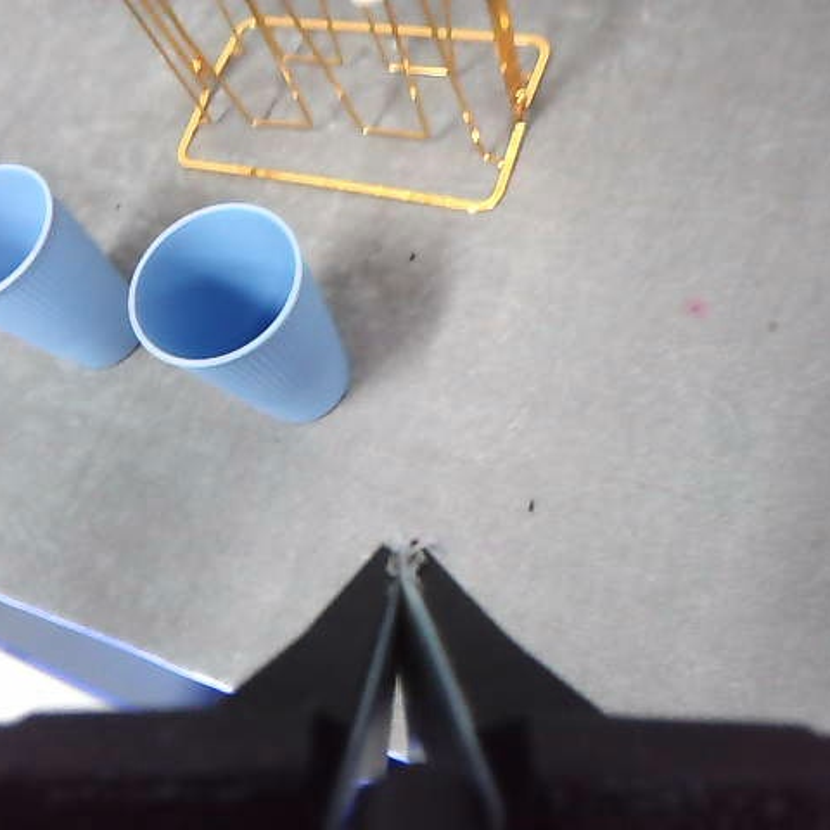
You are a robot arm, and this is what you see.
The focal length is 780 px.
(1) fingertips to the cup at [2, 255], forward component along the tool axis only?
Solution: ~34.7 centimetres
(2) Do we move right or left to line up with the cup at [2, 255]?
Solution: Left
